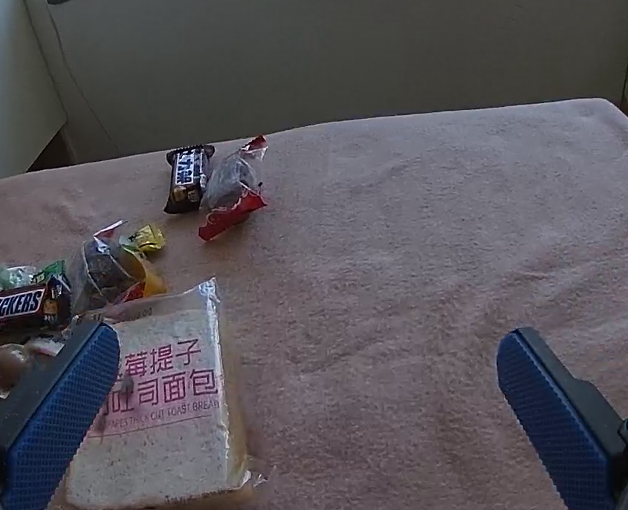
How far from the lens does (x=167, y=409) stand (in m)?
0.179

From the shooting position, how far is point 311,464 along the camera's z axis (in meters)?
0.187

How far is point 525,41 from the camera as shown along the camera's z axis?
2.335ft

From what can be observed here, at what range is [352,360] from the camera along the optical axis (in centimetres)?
22.4

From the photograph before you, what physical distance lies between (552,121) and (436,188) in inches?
5.67

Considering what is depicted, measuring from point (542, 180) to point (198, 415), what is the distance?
270mm

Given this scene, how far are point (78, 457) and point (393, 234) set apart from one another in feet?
0.713

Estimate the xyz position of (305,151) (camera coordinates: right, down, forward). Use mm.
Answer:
(-7, -84, 364)

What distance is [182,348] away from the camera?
194 millimetres

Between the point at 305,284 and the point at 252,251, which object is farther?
the point at 252,251

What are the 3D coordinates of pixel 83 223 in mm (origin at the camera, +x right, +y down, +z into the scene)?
(-187, -21, 339)

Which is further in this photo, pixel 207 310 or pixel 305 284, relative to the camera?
pixel 305 284

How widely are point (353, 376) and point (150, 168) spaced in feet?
0.882

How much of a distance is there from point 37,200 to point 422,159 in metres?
0.348

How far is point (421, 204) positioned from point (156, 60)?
0.639 meters

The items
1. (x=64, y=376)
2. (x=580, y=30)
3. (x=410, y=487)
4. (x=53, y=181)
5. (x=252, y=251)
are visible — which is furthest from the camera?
(x=580, y=30)

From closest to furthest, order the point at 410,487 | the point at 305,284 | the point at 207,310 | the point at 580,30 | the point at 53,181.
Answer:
the point at 410,487 → the point at 207,310 → the point at 305,284 → the point at 53,181 → the point at 580,30

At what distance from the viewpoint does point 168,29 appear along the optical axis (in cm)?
69.4

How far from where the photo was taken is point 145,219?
1.090 feet

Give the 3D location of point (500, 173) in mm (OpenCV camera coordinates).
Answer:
(136, -56, 309)

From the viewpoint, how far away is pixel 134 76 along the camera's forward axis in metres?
0.751

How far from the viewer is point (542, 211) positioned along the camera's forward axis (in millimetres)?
275
